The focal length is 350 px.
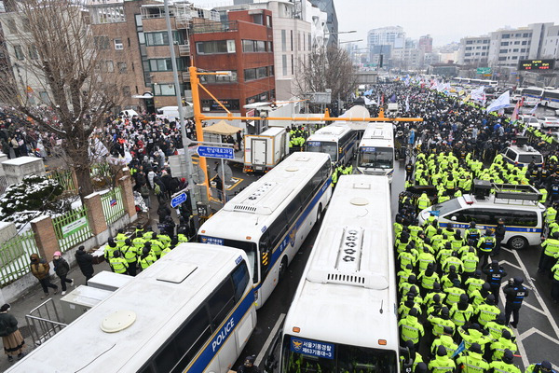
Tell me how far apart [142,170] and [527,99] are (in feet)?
185

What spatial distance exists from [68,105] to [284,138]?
13.0 metres

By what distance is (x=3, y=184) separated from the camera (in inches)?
672

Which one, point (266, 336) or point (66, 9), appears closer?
point (266, 336)

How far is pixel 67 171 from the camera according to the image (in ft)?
54.6

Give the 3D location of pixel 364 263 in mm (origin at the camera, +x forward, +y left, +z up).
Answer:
(7570, -1825, -1645)

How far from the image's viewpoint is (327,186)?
56.5 feet

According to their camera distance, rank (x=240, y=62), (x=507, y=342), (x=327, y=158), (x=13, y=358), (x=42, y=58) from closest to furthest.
1. (x=507, y=342)
2. (x=13, y=358)
3. (x=42, y=58)
4. (x=327, y=158)
5. (x=240, y=62)

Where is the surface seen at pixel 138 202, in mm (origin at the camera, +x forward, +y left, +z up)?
(17188, 6859, -792)

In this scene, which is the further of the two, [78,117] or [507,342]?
[78,117]

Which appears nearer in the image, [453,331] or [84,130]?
[453,331]

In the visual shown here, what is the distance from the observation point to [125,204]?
15617mm

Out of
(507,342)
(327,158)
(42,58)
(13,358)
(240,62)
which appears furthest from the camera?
(240,62)

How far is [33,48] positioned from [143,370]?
13197mm

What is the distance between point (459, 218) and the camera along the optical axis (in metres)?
12.7

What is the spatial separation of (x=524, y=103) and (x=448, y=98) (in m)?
10.1

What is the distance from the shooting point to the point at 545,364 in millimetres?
5785

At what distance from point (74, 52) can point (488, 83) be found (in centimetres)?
7894

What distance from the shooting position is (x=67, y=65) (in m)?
13.1

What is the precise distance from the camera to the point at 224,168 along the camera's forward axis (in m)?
14.9

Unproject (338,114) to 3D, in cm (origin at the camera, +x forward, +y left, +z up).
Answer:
(4262, -713, 870)

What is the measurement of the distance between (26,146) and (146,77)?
60.6ft

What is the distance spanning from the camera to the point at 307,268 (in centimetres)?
754
